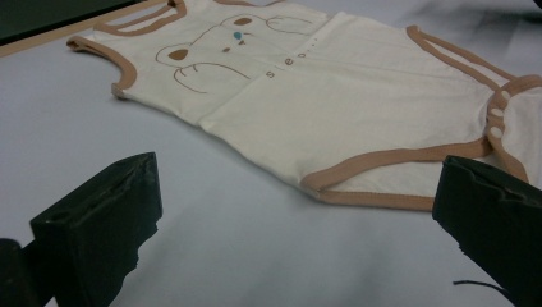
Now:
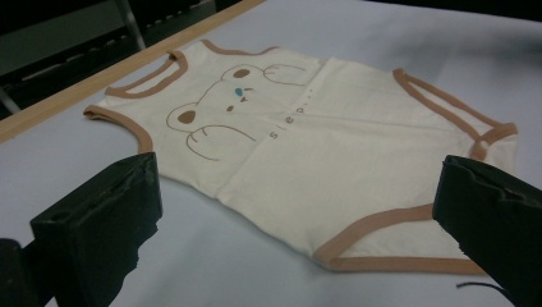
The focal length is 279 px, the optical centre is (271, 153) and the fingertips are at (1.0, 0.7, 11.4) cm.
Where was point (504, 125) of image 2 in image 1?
[527, 78]
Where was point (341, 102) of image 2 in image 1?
[348, 51]
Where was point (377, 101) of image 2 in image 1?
[387, 52]
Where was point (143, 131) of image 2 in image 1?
[129, 63]
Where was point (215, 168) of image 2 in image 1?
[201, 99]
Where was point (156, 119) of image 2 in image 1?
[145, 54]
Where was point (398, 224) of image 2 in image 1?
[402, 163]
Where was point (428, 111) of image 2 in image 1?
[443, 65]
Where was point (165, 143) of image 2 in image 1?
[151, 75]
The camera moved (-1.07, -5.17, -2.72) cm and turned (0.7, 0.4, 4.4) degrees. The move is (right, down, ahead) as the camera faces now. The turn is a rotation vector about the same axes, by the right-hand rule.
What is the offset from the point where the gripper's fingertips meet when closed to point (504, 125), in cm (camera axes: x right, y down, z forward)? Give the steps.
In image 1: (527, 78)
Lens distortion: small
Without the rotation = (527, 78) rotated by (-0.7, -0.4, -4.4) degrees = (516, 63)
Shift in y = 63 − 125 = -62 px
Pixels from centre = 63 − 153 = -90 px
Depth = (focal length × move down − pixels from centre × move ahead) / shift = (279 × (-5.17) − (-90) × (-2.72)) / (-62) = (-1442.43 − 244.8) / (-62) = -1687.23 / (-62) = 27.2 cm
Right of the camera ≈ 23.1 cm
Down from the camera ≈ -2.7 cm
From the fingertips = (right, down, depth) − fingertips = (23.1, -2.7, 27.2) − (1.0, 0.7, 11.4) = (22.1, -3.4, 15.8) cm
Would closing now pinch that exact spot? no
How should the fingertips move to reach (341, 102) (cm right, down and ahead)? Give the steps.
In image 1: (348, 51)
Lens distortion: small
Without the rotation = (348, 51) rotated by (-0.7, -0.4, -4.4) degrees = (338, 50)
Shift in y = 50 − 102 = -52 px
Pixels from centre = 50 − 153 = -103 px
Depth = (focal length × move down − pixels from centre × move ahead) / shift = (279 × (-5.17) − (-103) × (-2.72)) / (-52) = (-1442.43 − 280.16) / (-52) = -1722.59 / (-52) = 33.1 cm
Right of the camera = (x − centre x) × depth / focal length = (341 − 271) × 33.1 / 279 = 8.3 cm
Down from the camera = (y − centre y) × depth / focal length = (102 − 153) × 33.1 / 279 = -6.1 cm
From the fingertips = (right, down, depth) − fingertips = (8.3, -6.1, 33.1) − (1.0, 0.7, 11.4) = (7.3, -6.8, 21.7) cm
Would closing now pinch that exact spot? no
